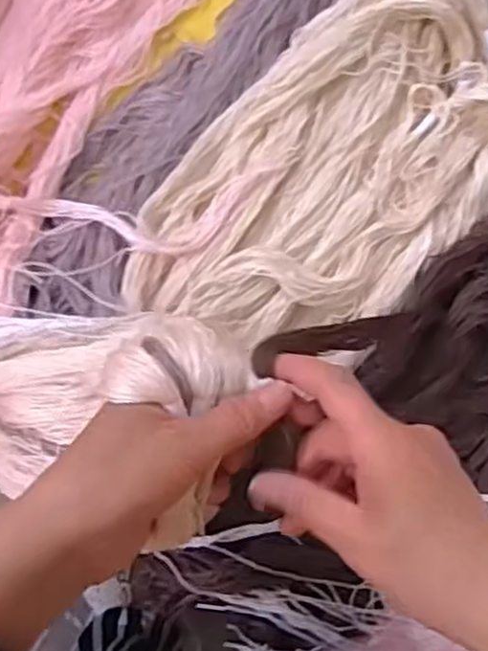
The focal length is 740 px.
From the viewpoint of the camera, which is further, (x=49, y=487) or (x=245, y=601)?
(x=245, y=601)

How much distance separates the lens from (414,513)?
30.6cm

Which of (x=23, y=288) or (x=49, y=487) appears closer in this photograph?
(x=49, y=487)

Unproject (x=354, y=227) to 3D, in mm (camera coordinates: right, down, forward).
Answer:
(76, -66, 500)

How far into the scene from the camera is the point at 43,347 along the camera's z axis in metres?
0.460

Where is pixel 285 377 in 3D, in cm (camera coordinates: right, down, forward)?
(2.1, 2.5, 35.8)

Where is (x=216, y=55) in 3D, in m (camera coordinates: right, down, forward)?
(-0.016, -0.183, 0.514)

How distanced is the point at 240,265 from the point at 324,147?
0.098 metres

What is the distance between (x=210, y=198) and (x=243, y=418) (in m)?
0.208

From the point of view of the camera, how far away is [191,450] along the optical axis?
333mm

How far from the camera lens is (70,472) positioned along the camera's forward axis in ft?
1.057

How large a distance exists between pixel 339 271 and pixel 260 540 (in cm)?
18.4

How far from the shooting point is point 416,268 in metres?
0.494

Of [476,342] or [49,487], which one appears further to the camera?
[476,342]

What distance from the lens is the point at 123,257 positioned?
0.497 metres

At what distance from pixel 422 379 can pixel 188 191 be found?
0.662ft

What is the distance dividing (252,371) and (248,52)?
0.249m

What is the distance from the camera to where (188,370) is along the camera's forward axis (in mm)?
352

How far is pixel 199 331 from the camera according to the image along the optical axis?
369mm

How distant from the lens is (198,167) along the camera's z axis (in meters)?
0.505

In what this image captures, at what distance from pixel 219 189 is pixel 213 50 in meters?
0.097
